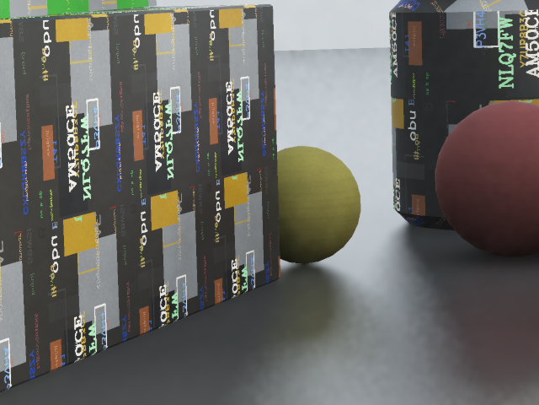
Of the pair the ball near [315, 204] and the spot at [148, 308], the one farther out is the ball near [315, 204].
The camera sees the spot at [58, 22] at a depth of 57 cm.
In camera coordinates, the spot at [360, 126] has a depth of 147 cm.
